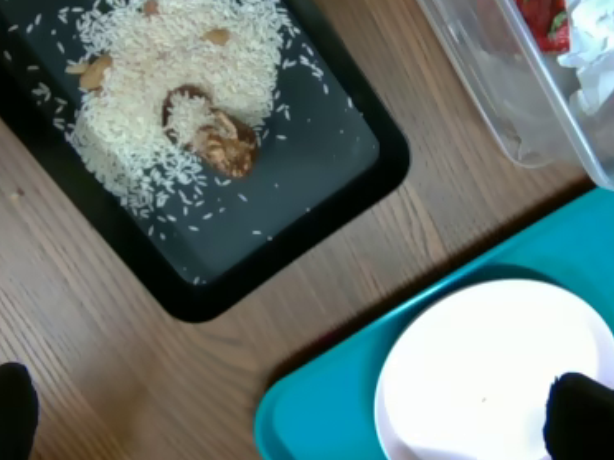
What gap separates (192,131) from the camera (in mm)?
336

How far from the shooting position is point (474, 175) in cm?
37.8

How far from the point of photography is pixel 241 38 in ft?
1.095

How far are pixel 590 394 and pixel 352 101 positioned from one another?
290mm

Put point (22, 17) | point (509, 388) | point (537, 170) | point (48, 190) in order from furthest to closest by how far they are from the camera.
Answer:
point (509, 388), point (537, 170), point (48, 190), point (22, 17)

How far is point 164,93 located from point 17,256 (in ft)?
0.494

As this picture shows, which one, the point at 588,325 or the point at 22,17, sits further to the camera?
the point at 588,325

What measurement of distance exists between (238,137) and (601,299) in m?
0.298

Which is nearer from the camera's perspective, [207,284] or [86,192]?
[86,192]

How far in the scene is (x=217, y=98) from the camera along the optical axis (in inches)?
13.36

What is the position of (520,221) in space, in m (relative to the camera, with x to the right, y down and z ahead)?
(0.154, -0.006, 0.390)

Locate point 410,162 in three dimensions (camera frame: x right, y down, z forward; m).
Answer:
(0.070, -0.046, 0.364)

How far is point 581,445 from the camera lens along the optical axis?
0.087 m

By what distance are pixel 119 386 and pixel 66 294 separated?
3.10 inches

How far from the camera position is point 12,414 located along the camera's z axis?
0.088m

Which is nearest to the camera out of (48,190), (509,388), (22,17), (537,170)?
(22,17)

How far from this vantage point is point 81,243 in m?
0.361

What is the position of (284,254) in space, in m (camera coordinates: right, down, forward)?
(-0.016, 0.017, 0.370)

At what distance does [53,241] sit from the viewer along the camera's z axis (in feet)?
1.177

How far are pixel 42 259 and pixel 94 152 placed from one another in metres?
0.084

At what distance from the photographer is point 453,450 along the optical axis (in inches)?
16.97

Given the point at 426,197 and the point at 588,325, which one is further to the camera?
the point at 588,325

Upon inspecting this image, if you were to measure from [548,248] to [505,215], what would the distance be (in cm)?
4.2
